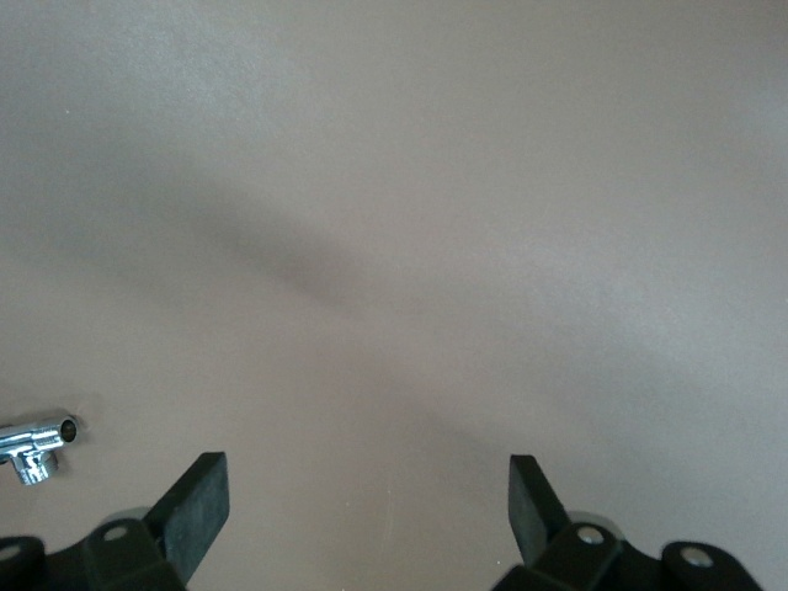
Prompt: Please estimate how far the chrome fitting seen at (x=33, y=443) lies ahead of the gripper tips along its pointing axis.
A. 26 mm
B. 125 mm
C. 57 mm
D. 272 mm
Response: B

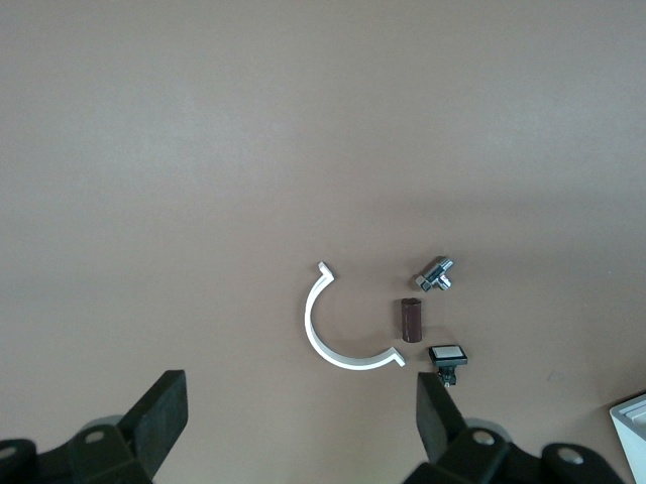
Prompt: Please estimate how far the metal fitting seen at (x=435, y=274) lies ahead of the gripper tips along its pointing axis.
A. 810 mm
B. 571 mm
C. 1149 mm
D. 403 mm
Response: D

